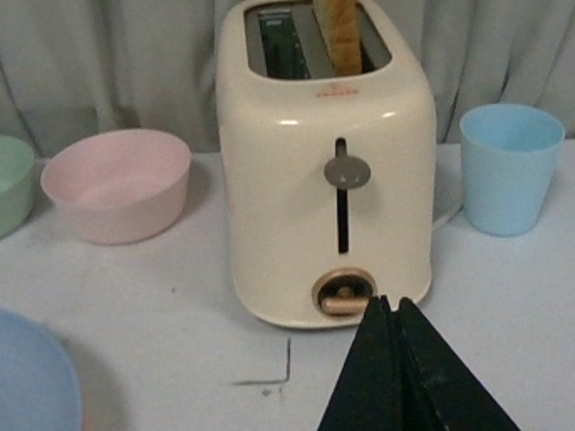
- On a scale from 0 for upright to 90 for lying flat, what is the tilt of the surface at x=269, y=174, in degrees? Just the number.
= 7
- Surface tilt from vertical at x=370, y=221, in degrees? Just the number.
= 2
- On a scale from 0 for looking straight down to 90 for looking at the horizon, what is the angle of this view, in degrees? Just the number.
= 55
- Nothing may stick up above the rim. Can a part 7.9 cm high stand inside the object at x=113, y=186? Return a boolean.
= false
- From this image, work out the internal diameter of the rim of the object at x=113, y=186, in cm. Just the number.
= 10.9
